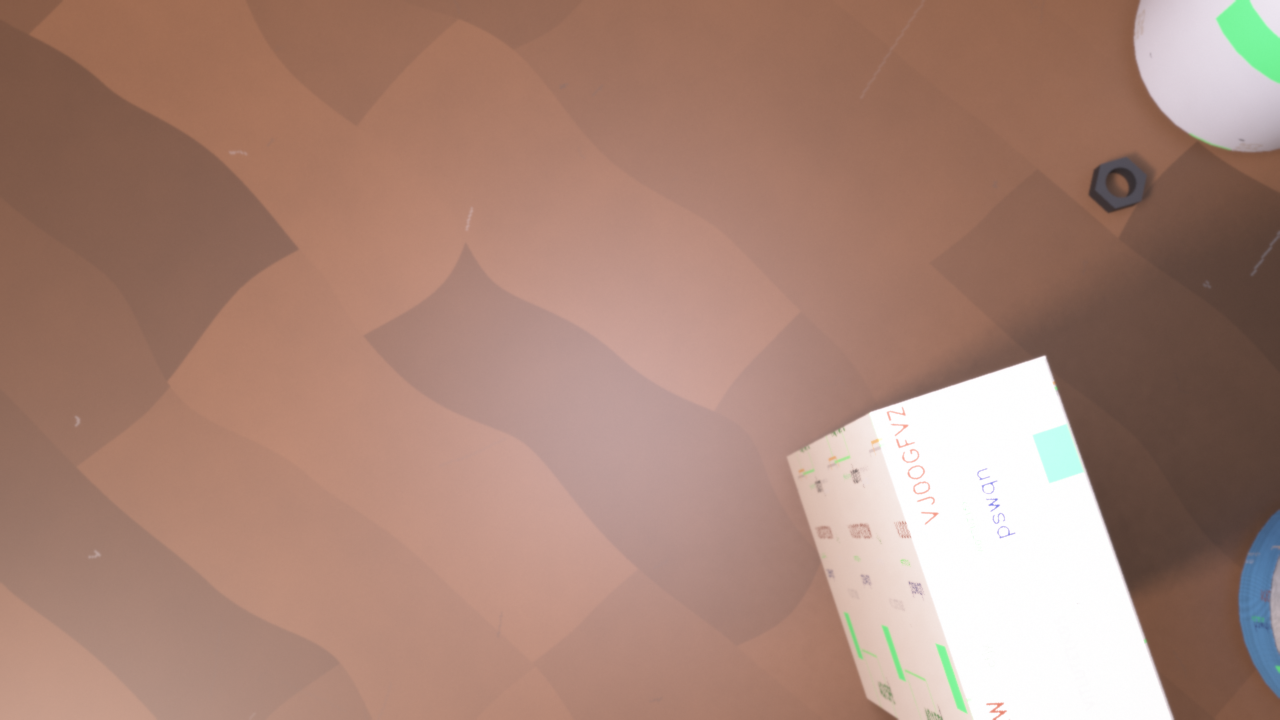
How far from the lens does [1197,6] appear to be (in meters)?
0.490

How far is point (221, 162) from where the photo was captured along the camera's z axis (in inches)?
21.59

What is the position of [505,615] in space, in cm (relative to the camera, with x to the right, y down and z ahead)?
(-4.5, 8.5, 53.2)

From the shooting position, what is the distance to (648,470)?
537mm

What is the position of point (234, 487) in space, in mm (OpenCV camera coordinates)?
(-136, 43, 536)

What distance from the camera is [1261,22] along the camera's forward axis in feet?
1.501

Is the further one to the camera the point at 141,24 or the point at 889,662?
the point at 141,24

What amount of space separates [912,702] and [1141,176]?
215mm

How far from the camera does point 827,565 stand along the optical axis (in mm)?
521

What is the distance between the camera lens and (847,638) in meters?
0.530

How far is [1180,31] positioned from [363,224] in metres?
0.276

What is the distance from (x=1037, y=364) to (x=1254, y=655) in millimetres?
227

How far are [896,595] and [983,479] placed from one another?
58mm

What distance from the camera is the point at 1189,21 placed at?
49.8 centimetres

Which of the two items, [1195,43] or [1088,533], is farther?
[1195,43]

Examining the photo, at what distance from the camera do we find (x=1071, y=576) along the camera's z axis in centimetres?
34.7

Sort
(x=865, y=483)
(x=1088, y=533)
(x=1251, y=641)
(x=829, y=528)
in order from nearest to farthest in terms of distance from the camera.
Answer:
1. (x=1088, y=533)
2. (x=865, y=483)
3. (x=829, y=528)
4. (x=1251, y=641)
